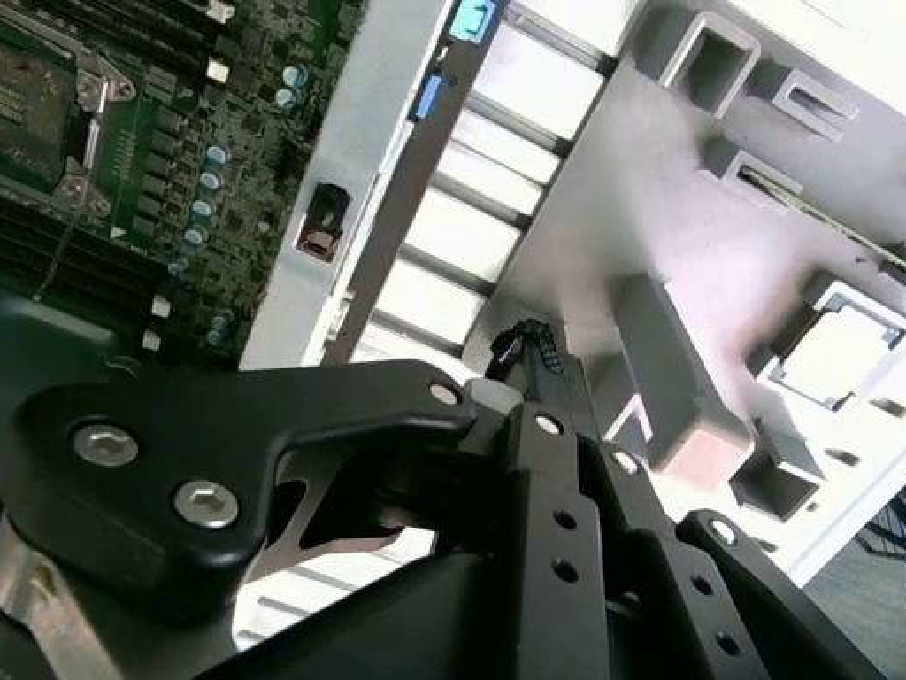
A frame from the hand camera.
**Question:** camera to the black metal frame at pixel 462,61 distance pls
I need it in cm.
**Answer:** About 29.5 centimetres

